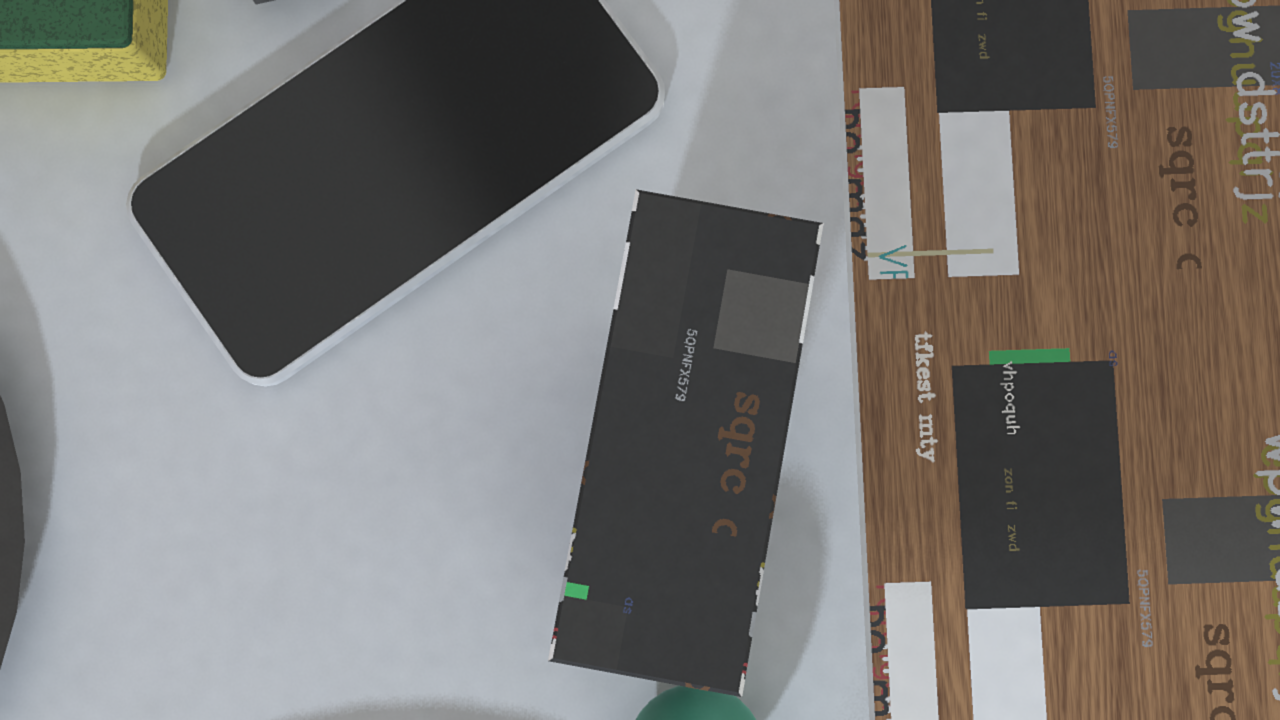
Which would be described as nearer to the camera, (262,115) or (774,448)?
(774,448)

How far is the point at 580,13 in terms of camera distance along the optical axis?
47.1 centimetres

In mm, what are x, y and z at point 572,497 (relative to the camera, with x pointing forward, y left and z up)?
(463, 20, -41)

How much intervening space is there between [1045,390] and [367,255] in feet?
2.658

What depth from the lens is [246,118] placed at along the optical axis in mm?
467

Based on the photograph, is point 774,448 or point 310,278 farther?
point 310,278

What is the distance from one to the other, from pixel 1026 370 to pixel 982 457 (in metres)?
0.075

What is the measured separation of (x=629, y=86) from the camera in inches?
18.45

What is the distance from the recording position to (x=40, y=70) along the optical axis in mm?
463

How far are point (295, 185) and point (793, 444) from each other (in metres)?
0.169

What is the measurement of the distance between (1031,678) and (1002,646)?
0.103 feet

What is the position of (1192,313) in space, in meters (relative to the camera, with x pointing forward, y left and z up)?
(1.177, -0.422, 0.036)

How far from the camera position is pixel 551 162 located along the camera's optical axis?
466 millimetres

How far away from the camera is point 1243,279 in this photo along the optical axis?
3.873 feet

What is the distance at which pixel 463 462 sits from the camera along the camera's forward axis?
464 mm

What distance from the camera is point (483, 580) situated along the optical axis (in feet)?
1.510

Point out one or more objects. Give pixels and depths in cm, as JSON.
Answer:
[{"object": "box", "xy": [687, 444], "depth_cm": 28.7}]
